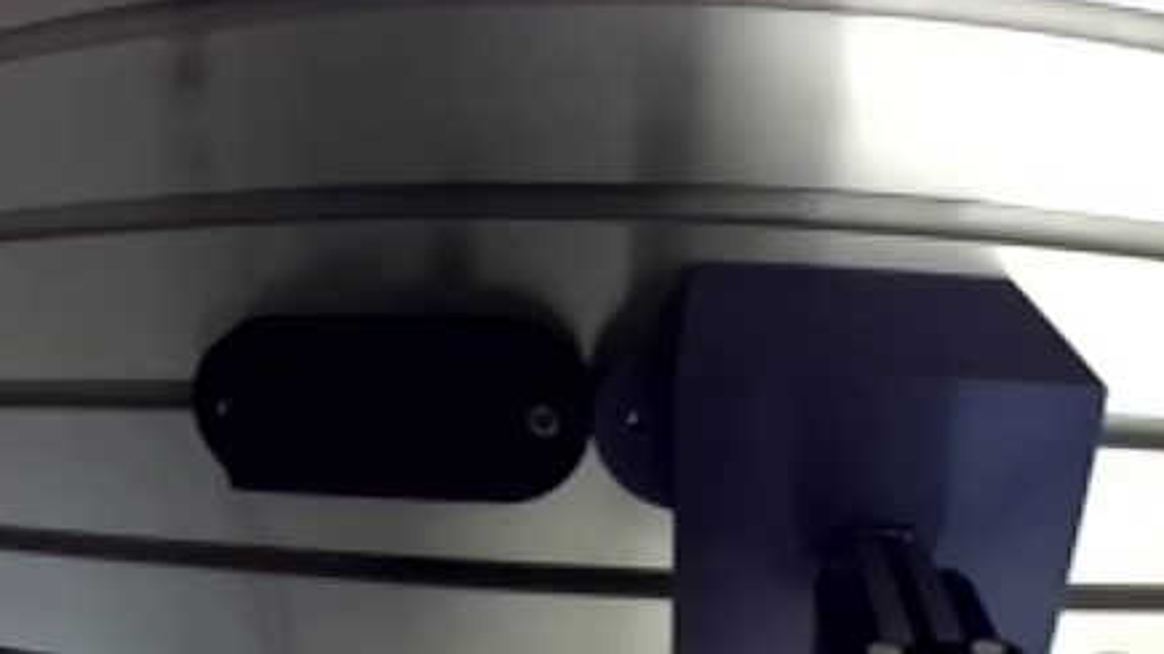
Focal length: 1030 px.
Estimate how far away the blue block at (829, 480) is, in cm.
18.3
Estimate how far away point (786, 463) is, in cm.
17.4
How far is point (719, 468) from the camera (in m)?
0.174
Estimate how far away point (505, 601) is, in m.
0.273
